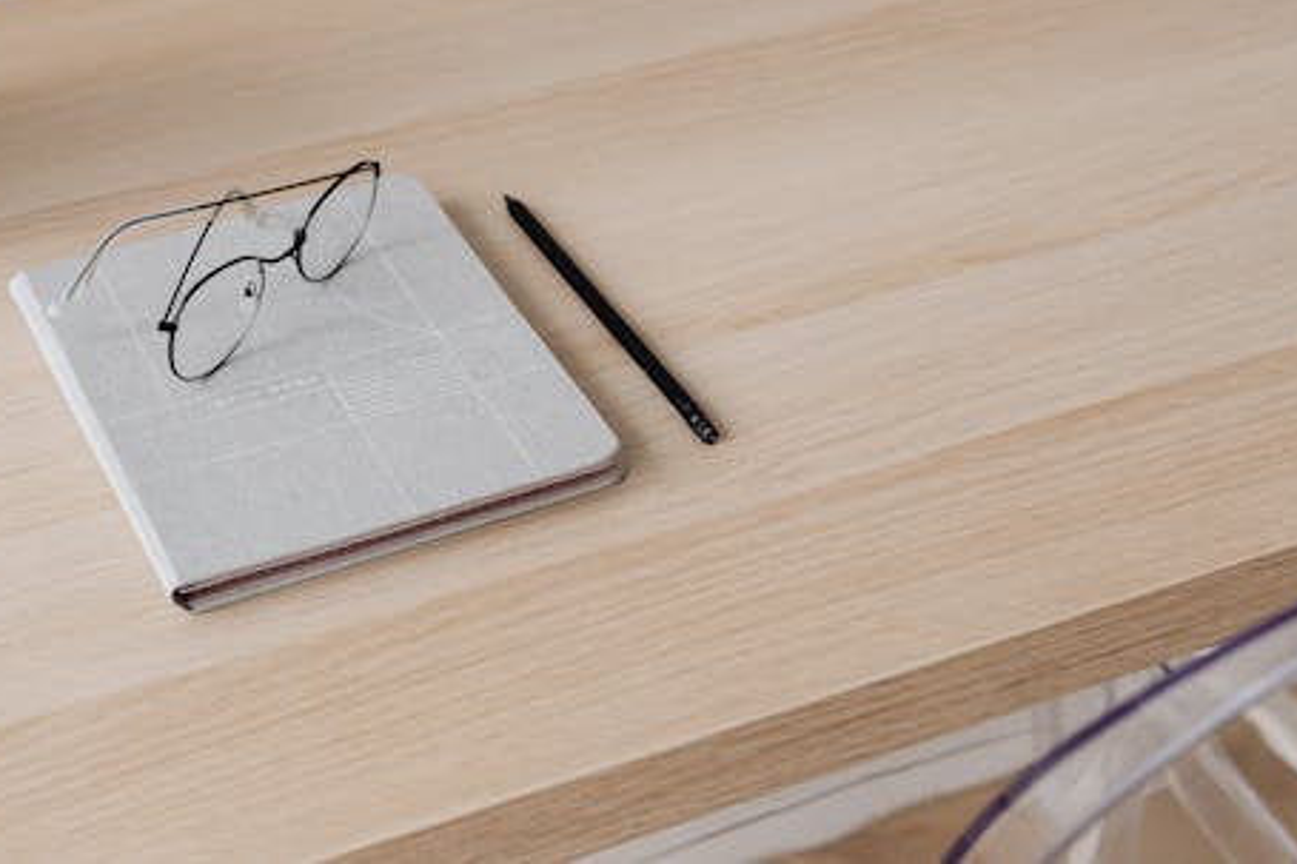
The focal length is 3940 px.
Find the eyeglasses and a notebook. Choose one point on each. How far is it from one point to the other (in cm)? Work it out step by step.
Eyeglasses: at (246, 263), depth ≈ 145.3 cm
Notebook: at (320, 403), depth ≈ 138.2 cm
Gap in the image plane ≈ 5.7 cm
Depth gap = 145.3 − 138.2 = 7.1 cm
Total distance = √(gap in the image plane² + depth gap²) = √(5.7² + 7.1²) = 9.1 cm
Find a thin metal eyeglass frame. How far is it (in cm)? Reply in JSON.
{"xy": [232, 260], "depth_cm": 145.3}
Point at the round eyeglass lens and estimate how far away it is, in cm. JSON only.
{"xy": [215, 317], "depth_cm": 142.7}
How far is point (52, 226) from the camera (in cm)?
150.6
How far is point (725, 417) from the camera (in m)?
1.383
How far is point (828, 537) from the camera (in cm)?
132.5
